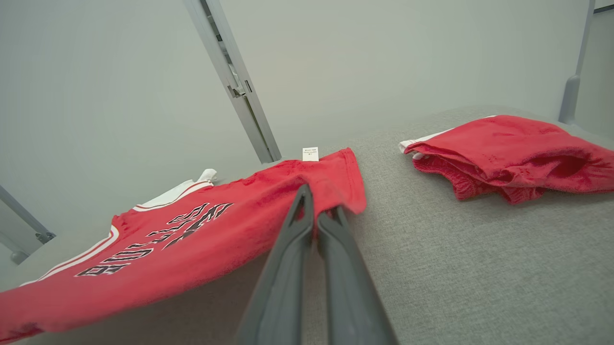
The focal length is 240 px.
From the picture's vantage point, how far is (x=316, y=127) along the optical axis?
74.4 centimetres

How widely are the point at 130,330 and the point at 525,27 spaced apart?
103.8 centimetres

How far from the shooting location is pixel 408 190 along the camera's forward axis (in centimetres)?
27.3

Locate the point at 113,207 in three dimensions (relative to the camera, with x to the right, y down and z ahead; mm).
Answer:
(-730, 144, 868)

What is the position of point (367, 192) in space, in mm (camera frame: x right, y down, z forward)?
(76, 29, 293)

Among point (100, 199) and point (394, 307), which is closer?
point (394, 307)

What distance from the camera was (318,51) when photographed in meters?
0.641

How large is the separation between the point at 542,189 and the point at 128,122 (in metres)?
0.937

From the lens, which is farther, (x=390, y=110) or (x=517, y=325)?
(x=390, y=110)

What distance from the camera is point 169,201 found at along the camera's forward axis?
0.419 meters

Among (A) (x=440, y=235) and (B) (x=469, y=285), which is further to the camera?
(A) (x=440, y=235)

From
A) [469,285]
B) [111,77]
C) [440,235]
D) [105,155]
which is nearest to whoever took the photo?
[469,285]

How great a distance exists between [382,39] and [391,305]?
658mm

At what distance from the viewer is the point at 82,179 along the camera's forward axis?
31.95 inches

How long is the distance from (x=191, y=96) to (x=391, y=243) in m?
0.685

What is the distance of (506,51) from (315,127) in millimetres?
586

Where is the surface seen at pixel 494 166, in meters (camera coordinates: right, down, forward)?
(0.161, -0.002, 0.198)

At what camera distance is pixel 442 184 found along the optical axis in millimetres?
266

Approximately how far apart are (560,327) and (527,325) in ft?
0.060

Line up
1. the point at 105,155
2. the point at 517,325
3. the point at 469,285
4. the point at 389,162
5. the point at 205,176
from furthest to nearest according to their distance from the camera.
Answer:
the point at 105,155, the point at 205,176, the point at 389,162, the point at 469,285, the point at 517,325

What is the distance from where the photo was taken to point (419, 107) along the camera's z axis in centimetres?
72.0

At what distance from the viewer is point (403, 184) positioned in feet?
0.940

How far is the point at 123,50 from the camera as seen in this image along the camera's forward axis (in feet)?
2.022
